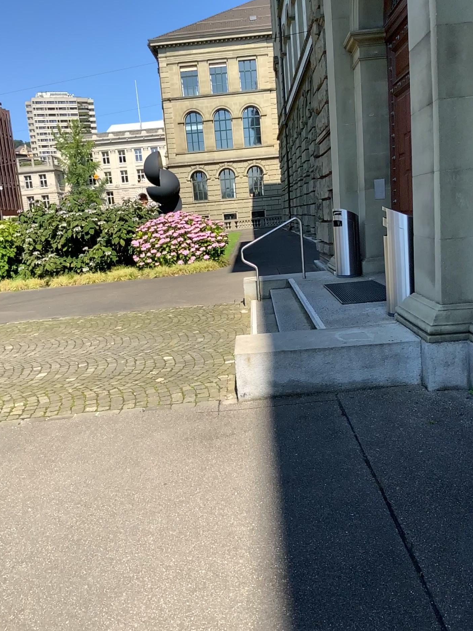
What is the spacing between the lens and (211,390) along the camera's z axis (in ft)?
16.1

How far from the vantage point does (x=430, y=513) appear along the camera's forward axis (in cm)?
262

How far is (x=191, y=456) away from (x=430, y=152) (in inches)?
115

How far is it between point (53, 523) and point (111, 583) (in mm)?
660

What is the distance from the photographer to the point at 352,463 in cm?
317

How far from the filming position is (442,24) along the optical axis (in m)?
3.97

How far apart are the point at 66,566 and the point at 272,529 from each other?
0.98m

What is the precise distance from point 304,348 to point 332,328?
0.60 meters

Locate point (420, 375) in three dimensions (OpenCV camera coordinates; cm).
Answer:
(144, 47, 419)

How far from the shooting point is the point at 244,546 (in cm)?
253

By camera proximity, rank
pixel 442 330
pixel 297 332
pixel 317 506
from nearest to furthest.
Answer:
pixel 317 506
pixel 442 330
pixel 297 332

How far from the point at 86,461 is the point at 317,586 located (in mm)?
1895

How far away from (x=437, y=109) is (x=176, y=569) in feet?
11.8

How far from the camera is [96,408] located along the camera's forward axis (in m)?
4.78

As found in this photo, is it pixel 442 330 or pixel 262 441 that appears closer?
pixel 262 441

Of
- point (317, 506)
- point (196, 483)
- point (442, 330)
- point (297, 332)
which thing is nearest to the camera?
point (317, 506)

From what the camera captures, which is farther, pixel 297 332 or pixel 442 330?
pixel 297 332

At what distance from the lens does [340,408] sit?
13.1ft

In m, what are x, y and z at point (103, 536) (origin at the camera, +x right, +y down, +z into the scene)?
(-0.67, 1.11, 2.72)

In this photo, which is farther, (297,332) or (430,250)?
(297,332)

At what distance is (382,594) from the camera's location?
2.14m

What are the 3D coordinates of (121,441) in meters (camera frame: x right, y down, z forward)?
(-0.82, 0.90, 3.84)

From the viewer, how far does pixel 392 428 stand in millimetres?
3556
